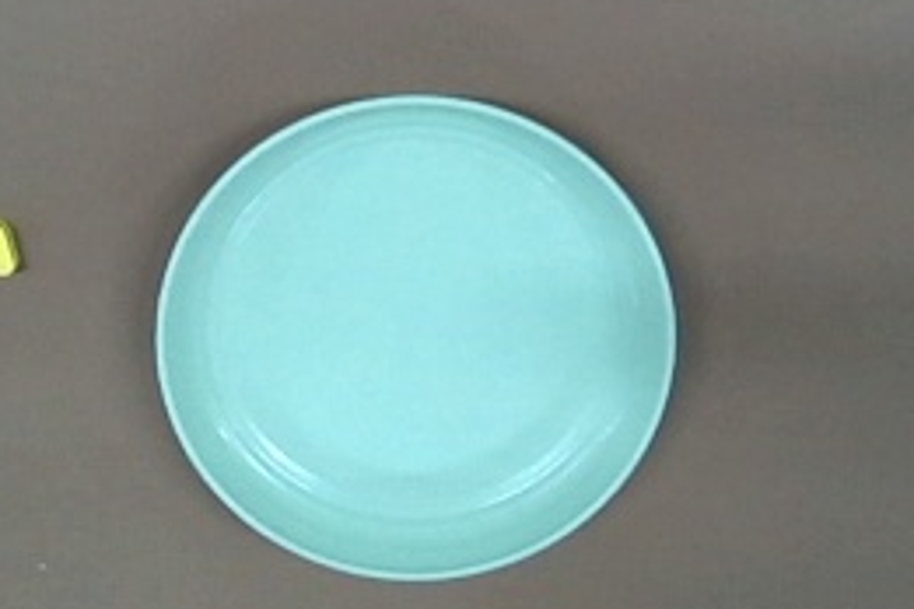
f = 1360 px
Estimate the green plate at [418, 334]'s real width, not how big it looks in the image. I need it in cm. Somewhere near 19.8 centimeters.
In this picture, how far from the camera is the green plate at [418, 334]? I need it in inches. Roughly 21.3 inches.
